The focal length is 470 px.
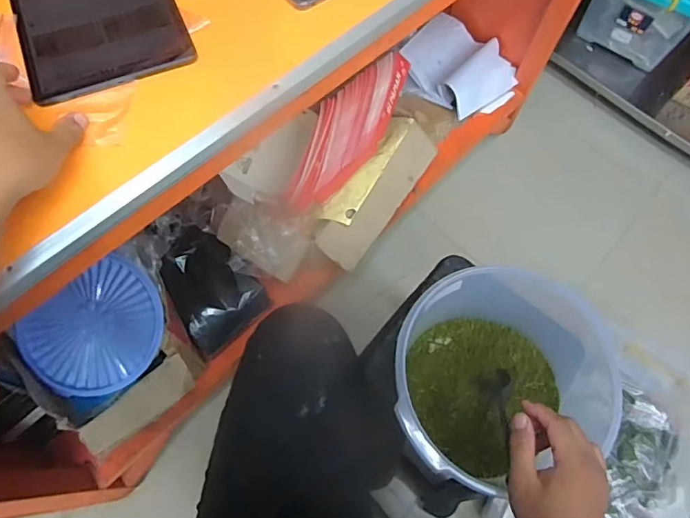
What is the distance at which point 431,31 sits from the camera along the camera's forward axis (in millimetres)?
1334

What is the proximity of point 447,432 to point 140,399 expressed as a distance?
21.23 inches

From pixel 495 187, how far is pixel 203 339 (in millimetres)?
1469

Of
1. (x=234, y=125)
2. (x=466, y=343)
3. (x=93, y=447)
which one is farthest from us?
(x=93, y=447)

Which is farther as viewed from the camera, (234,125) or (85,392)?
(85,392)

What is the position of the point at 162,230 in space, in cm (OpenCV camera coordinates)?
(-40.1, -6.5, 105.9)

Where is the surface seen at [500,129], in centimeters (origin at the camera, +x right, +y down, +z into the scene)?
(49.8, -41.7, 146.7)

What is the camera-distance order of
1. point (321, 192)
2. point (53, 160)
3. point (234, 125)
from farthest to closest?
point (321, 192) > point (234, 125) > point (53, 160)

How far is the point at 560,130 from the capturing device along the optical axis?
179.5 centimetres

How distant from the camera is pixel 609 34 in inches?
60.10

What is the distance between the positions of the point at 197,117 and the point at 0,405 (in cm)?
61.1

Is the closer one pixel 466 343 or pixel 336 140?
pixel 466 343

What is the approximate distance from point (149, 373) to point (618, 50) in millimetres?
1738

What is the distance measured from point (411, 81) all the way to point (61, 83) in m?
0.98

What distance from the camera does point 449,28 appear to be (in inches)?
53.59

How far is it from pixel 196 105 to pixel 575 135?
167.3 centimetres

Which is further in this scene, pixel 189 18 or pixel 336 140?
pixel 336 140

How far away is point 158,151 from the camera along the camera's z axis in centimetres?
49.7

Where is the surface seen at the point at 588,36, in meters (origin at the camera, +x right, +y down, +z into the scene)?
(0.861, -0.786, 1.584)

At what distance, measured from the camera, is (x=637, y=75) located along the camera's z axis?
158.4cm

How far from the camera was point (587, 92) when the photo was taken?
164.2 centimetres

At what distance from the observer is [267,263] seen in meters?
1.01

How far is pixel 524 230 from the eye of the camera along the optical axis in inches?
81.01
